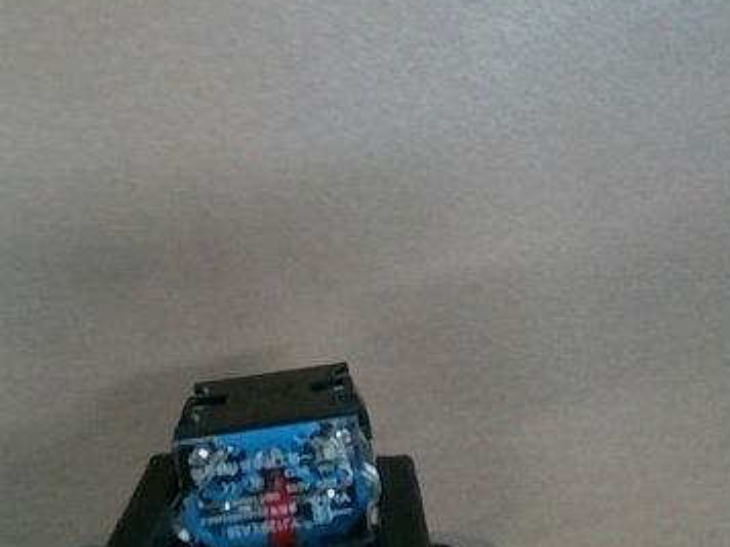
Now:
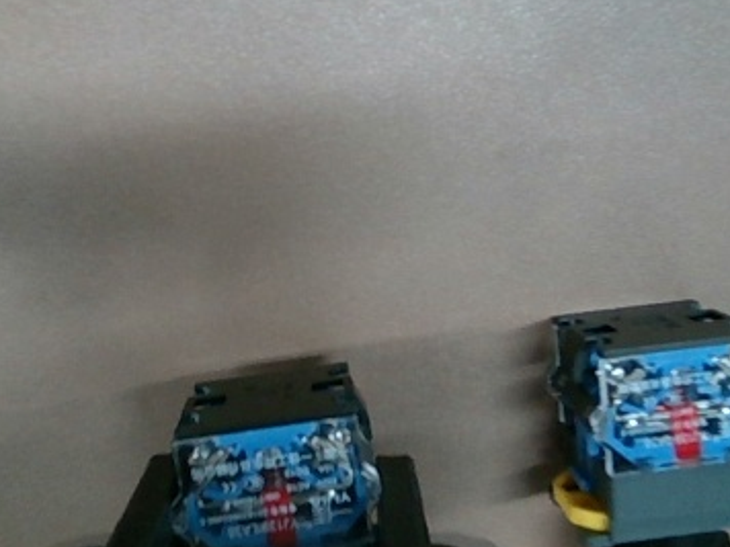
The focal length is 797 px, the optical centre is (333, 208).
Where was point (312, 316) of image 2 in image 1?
[690, 222]
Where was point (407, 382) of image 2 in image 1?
out of view
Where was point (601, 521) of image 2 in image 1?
out of view
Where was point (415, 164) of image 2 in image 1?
out of view
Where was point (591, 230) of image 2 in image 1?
out of view
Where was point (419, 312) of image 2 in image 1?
out of view
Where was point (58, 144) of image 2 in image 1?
[490, 112]
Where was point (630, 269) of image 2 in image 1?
out of view
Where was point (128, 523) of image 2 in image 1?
on the gripper
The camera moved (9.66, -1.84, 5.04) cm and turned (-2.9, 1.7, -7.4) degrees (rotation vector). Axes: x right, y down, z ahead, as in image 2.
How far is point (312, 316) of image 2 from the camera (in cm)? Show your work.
In image 1: (690, 222)
Lens distortion: small
Corrected for the turn = (690, 222) rotated by (2.9, -1.7, 7.4) degrees = (660, 226)
Shift in x = 660 − 312 = 348 px
Pixels from centre = 660 − 333 = 327 px
Depth = (focal length × move right − pixels from centre × move ahead) / shift = (797 × 9.66 − 327 × 5.04) / 348 = (7699.02 − 1648.08) / 348 = 6050.94 / 348 = 17.4 cm
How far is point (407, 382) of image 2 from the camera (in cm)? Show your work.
In image 1: out of view, so can't triangulate
Depth by eye ≈ 17.6 cm
